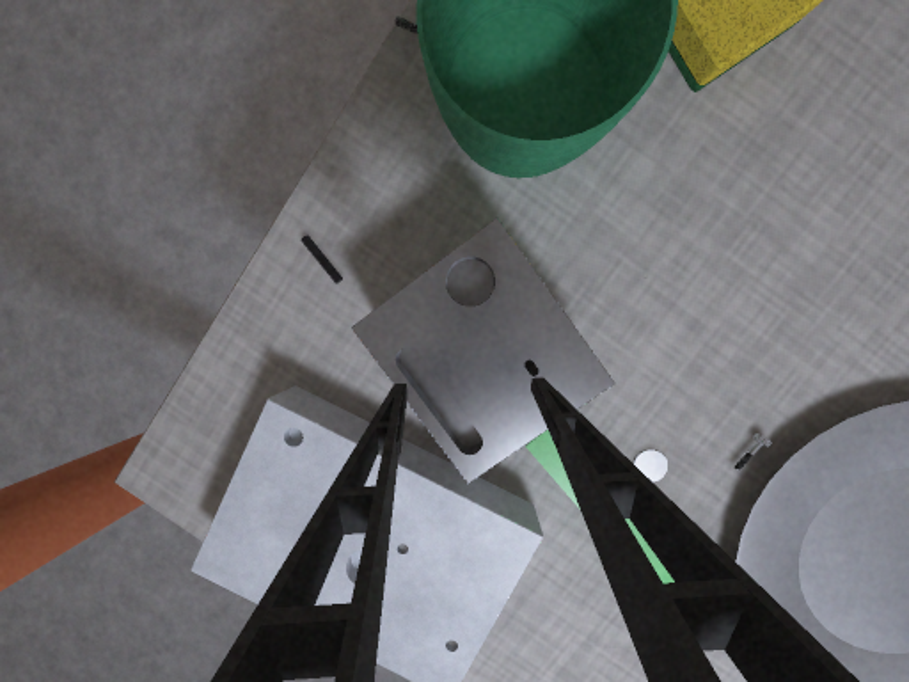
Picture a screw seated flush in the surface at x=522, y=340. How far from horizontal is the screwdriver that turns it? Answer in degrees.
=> 90 degrees
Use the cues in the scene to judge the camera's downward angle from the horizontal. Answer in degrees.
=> 84 degrees
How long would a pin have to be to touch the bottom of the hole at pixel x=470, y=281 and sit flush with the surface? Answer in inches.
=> 0.5 inches
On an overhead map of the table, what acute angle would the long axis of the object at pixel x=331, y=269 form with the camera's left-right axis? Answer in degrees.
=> 51 degrees
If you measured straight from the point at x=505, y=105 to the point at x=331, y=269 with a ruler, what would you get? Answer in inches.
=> 5.8 inches
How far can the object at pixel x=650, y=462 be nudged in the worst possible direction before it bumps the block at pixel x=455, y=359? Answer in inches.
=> 2.8 inches
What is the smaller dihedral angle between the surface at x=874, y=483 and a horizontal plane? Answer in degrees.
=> 1 degree
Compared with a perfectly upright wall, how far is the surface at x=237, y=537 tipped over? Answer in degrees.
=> 90 degrees
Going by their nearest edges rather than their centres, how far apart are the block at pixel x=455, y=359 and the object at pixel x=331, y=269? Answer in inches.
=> 1.4 inches
